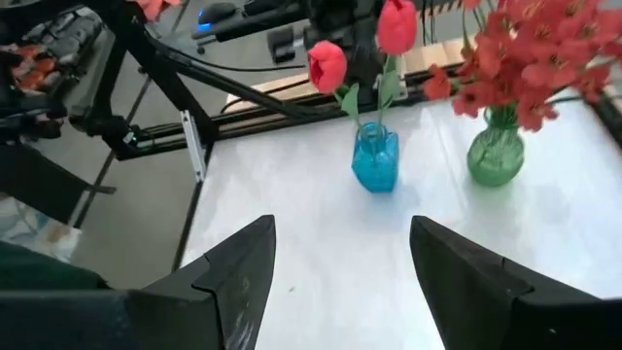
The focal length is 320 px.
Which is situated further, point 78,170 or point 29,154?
point 78,170

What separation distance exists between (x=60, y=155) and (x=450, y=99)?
3101mm

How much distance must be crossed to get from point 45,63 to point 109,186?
2.026 metres

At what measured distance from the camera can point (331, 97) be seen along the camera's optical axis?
0.686 metres

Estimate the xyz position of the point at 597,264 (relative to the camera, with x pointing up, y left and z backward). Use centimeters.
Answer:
(-11.1, -35.5, -39.1)

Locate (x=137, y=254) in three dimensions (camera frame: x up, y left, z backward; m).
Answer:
(-0.429, 0.980, -1.722)

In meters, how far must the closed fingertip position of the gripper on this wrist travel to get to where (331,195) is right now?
0.457

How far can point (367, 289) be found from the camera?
1.489 feet

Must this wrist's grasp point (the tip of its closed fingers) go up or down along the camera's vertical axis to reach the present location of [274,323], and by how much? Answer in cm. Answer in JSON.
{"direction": "down", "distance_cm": 19.9}

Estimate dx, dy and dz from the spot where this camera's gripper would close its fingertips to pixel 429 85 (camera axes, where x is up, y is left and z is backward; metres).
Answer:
(0.100, -0.091, -0.169)

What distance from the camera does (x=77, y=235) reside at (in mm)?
1967

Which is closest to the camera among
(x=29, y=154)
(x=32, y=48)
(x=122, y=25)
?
(x=122, y=25)

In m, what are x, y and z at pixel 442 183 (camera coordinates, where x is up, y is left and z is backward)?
(-0.011, -0.211, -0.517)

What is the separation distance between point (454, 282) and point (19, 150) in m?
2.409

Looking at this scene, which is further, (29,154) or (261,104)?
(29,154)

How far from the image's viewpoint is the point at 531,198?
46.1 cm

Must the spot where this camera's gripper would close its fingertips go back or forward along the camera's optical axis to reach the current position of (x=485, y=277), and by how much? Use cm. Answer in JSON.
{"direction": "back", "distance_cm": 4.4}

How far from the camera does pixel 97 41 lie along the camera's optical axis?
11.631 ft

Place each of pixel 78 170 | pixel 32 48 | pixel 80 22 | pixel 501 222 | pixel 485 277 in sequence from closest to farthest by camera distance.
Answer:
pixel 485 277 → pixel 501 222 → pixel 78 170 → pixel 32 48 → pixel 80 22

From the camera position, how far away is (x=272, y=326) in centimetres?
46.2

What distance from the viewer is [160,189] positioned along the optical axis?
1.981 meters

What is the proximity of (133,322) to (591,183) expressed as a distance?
0.589 m

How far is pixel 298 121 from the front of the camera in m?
0.684

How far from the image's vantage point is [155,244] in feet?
5.660

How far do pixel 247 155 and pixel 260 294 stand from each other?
0.622 metres

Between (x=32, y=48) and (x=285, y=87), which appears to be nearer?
(x=285, y=87)

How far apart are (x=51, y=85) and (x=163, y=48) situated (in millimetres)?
3499
